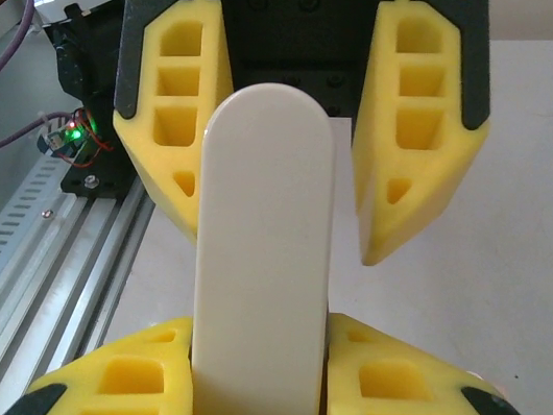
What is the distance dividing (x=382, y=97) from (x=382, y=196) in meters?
0.024

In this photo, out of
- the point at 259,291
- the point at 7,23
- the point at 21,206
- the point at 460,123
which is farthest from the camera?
the point at 7,23

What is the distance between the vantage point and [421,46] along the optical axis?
4.15 inches

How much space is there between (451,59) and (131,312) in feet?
0.942

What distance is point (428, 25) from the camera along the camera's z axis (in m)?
0.101

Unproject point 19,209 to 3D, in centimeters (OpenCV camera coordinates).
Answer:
(-25.0, 0.2, 38.4)

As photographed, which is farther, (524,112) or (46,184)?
(524,112)

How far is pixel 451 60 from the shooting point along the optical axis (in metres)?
0.098

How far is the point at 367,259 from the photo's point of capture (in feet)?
0.315

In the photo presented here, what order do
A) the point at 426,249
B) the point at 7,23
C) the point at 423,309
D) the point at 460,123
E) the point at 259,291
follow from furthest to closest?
the point at 7,23 → the point at 426,249 → the point at 423,309 → the point at 460,123 → the point at 259,291

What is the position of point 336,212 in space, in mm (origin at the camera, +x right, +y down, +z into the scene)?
(54, 4, 377)

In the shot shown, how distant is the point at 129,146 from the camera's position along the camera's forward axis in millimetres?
98

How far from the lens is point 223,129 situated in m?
0.063

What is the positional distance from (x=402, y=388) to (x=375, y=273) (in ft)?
0.902

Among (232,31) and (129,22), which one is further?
(232,31)

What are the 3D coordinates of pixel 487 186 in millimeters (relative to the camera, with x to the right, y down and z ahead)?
(199, -20, 394)

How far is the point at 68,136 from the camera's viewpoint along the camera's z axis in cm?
42.3

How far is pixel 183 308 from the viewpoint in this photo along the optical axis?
1.028ft

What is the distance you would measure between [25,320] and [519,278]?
0.382m

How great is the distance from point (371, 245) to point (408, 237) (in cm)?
1.2

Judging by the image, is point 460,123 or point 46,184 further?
point 46,184

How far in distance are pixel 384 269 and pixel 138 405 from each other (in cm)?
29.6

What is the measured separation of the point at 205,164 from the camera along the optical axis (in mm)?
64
